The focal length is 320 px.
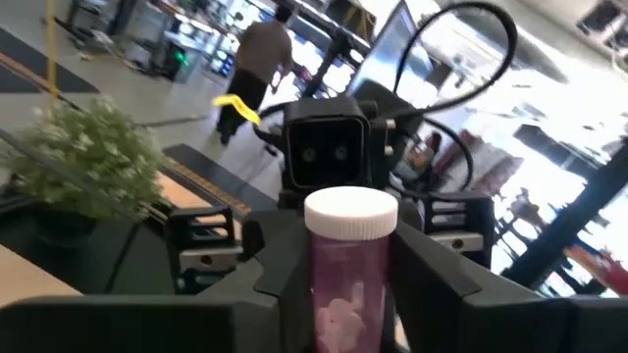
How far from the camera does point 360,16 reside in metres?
4.096

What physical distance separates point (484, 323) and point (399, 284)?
38 mm

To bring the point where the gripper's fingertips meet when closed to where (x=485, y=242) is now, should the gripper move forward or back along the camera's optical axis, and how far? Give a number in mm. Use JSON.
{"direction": "forward", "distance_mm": 71}

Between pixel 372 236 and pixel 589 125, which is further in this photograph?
pixel 589 125

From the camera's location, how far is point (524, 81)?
3830 millimetres

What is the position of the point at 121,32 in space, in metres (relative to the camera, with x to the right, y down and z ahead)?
(-2.347, -1.761, 3.775)

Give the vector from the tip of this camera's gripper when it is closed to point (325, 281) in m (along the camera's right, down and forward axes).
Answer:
(-0.008, 0.010, -0.020)

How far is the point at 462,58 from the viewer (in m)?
3.996

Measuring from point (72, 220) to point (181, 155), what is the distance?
239.0cm

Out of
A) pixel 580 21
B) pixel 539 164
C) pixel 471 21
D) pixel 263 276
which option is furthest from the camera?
pixel 539 164

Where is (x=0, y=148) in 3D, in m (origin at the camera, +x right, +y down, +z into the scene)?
(-0.363, -0.036, 0.362)

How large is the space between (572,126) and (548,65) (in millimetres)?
1046

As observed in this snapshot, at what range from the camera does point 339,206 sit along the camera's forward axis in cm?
8.9

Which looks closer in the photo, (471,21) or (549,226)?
(549,226)

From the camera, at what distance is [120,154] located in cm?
39.6

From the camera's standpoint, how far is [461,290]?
0.197 feet

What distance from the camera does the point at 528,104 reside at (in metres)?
3.914

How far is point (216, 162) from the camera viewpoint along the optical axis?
2933 mm

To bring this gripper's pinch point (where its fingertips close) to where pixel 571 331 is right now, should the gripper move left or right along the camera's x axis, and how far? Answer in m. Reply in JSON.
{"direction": "right", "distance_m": 0.019}

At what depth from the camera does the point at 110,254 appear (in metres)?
0.491

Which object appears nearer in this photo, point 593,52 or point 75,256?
point 75,256

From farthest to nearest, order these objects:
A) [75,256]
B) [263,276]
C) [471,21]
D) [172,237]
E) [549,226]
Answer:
[471,21] > [549,226] > [75,256] > [172,237] > [263,276]

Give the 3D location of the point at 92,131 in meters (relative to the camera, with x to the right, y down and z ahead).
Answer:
(-0.272, -0.058, 0.383)

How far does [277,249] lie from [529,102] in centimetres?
474.4

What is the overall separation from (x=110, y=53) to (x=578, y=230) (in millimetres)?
4639

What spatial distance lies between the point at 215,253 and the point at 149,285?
0.382 metres

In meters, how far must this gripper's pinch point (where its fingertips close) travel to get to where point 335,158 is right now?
0.090
